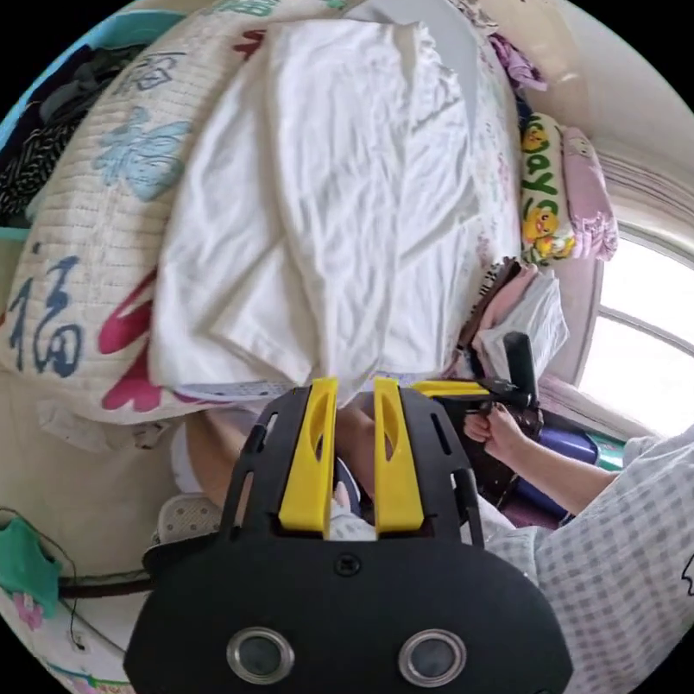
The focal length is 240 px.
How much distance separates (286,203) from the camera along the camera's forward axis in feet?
0.629

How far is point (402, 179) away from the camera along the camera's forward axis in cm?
29.0

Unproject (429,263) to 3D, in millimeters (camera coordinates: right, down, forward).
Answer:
(139, -144, 390)

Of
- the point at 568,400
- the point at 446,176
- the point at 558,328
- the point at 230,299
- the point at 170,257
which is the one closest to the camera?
the point at 170,257

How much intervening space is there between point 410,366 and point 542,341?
0.542 m

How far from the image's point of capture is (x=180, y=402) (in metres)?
0.201

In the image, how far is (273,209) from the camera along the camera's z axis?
188 mm

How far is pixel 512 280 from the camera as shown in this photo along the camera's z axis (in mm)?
654

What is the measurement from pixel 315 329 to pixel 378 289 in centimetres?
10.7

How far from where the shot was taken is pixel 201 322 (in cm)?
17.0

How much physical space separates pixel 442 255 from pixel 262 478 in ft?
1.498

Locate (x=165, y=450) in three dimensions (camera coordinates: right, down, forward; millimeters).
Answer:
(-581, 308, 596)

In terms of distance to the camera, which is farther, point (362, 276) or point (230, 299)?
point (362, 276)

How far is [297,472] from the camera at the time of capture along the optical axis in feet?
0.231

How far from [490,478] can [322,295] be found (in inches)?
48.53

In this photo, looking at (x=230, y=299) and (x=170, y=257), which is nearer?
(x=170, y=257)

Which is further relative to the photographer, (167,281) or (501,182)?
(501,182)

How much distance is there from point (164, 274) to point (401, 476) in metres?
0.190

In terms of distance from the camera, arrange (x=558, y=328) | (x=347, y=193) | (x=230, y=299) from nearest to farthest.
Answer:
(x=230, y=299) < (x=347, y=193) < (x=558, y=328)

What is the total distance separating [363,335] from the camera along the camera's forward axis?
30.2 cm

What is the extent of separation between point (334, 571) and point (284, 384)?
215mm

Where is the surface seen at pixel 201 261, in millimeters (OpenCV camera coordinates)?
(-109, -66, 160)

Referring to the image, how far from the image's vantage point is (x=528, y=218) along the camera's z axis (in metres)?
0.959
